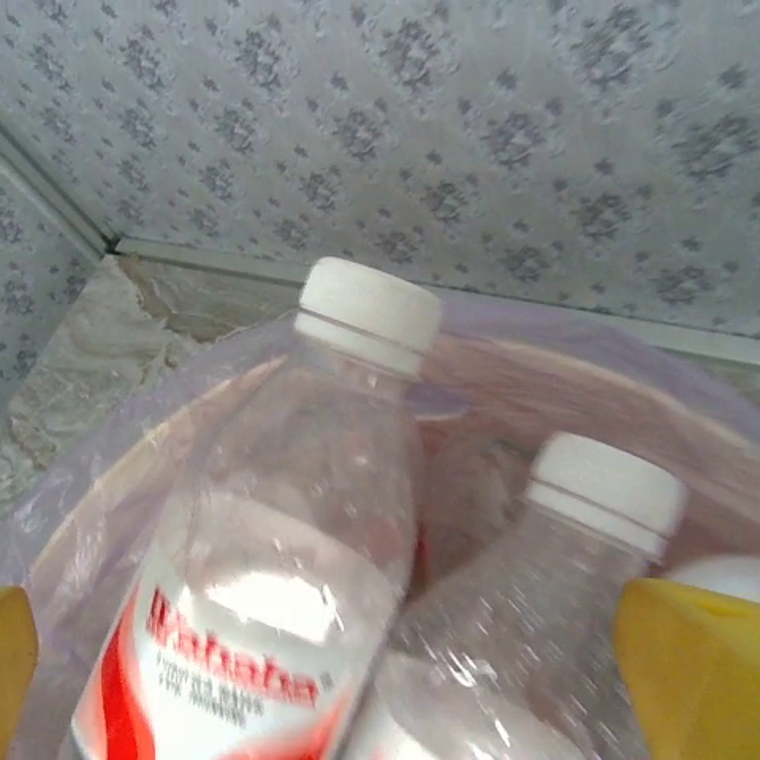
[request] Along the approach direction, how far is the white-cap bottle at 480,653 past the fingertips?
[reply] 2.4 cm.
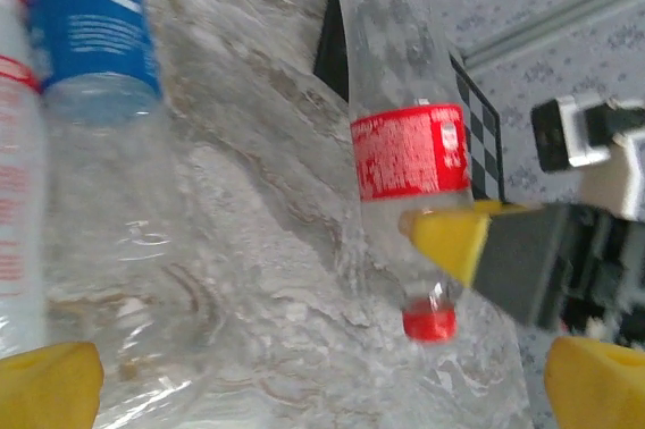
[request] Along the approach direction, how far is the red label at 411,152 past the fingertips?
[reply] 14.1 cm.
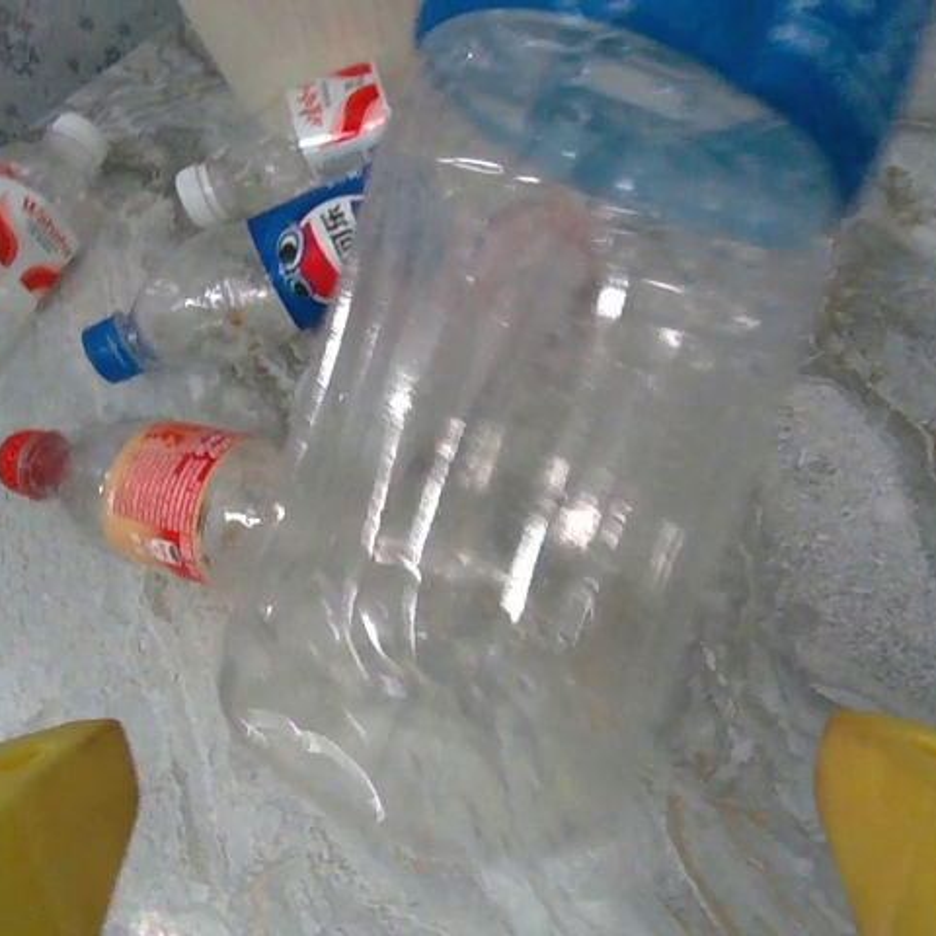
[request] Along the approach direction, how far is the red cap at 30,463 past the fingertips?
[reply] 22.7 cm.
